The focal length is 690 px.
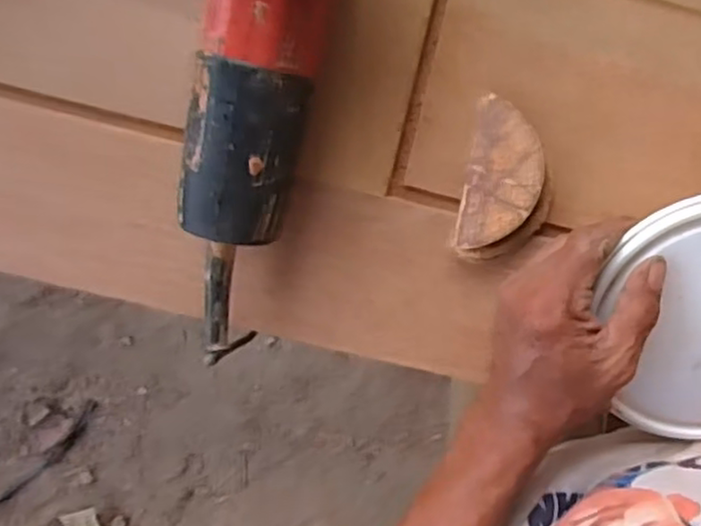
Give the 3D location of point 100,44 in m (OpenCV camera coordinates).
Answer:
(-0.145, -0.136, 0.463)

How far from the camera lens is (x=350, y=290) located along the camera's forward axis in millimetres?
461

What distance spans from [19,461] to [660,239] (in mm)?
1419

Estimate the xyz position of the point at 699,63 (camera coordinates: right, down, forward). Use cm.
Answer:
(21.9, -12.7, 39.2)

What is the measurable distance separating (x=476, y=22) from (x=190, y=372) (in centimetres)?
113.7

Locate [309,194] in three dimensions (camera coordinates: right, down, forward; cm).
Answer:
(-2.1, -4.5, 44.9)

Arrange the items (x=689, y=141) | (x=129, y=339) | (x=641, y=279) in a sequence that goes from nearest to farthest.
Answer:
(x=641, y=279)
(x=689, y=141)
(x=129, y=339)

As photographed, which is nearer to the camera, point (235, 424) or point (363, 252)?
point (363, 252)

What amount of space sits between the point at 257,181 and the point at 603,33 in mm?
226

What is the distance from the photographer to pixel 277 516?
1404mm

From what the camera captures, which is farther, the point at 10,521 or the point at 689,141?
the point at 10,521

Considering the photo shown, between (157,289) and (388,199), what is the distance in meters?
0.157

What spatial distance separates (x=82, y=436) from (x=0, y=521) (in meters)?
0.250

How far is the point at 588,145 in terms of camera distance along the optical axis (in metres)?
0.417

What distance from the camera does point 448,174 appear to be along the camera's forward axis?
44.1 cm

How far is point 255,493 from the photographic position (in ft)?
4.642

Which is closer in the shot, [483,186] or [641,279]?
[641,279]

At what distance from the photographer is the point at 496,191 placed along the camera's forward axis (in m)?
0.410

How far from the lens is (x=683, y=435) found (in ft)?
1.410

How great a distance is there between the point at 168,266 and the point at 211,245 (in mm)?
60

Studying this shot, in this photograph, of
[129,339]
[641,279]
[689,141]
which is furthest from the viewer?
[129,339]

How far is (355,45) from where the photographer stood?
42.3 cm

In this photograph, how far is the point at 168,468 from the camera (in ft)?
4.780
